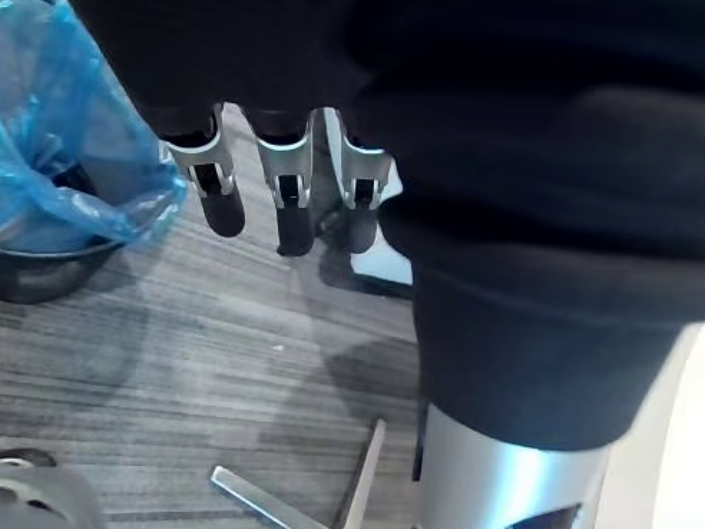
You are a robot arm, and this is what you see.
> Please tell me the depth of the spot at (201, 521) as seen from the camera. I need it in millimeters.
About 550 millimeters from the camera.
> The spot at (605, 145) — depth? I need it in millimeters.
Somewhere near 41 millimeters.
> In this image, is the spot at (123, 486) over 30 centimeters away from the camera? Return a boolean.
True
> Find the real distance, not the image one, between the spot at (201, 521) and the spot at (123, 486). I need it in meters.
They're about 0.107 meters apart.
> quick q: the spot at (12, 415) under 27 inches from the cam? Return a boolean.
True
